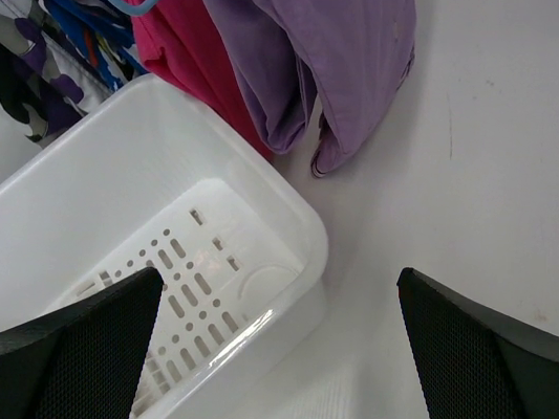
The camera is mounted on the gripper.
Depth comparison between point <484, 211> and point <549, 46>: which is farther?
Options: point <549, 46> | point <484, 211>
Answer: point <549, 46>
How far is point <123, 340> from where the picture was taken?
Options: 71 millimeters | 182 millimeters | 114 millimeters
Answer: 114 millimeters
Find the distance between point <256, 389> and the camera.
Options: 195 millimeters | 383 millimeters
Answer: 383 millimeters
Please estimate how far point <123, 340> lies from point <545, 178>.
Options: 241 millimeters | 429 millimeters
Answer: 429 millimeters
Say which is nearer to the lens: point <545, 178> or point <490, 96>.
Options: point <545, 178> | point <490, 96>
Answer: point <545, 178>
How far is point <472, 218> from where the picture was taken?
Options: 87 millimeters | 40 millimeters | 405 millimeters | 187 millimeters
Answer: 405 millimeters
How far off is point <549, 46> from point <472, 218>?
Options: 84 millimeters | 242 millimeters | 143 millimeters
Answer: 242 millimeters
